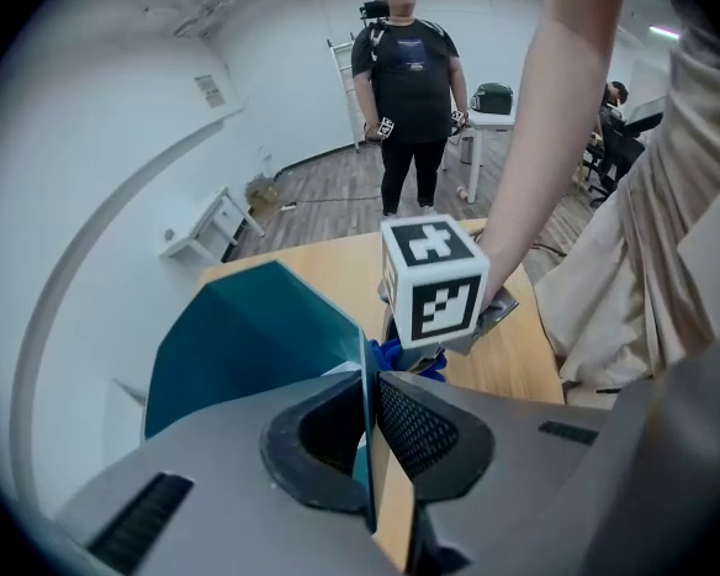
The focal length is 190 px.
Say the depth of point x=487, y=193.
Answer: Estimated at 61.7 in.
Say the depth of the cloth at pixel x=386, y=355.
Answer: Estimated at 9.2 in.
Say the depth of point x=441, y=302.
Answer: Estimated at 4.8 in.
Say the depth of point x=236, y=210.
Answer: Estimated at 93.4 in.
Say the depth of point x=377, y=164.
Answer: Estimated at 95.2 in.
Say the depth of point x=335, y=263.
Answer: Estimated at 20.9 in.
